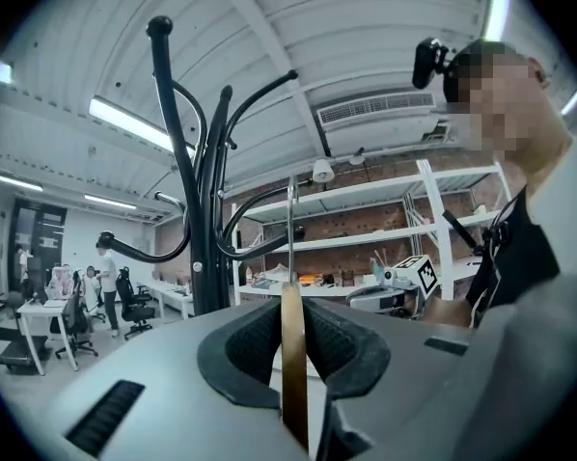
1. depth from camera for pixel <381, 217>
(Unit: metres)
1.59 meters
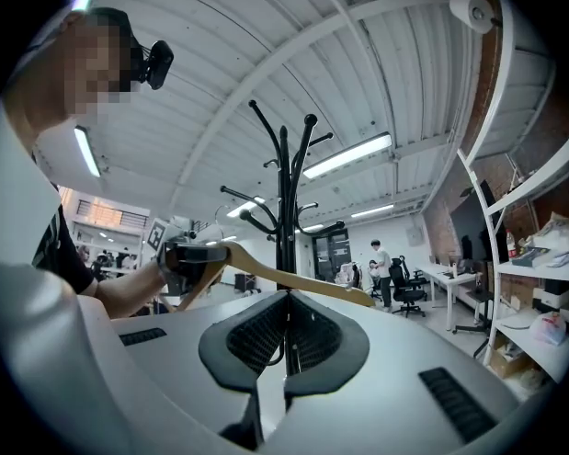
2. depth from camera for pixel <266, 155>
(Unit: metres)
1.98 meters
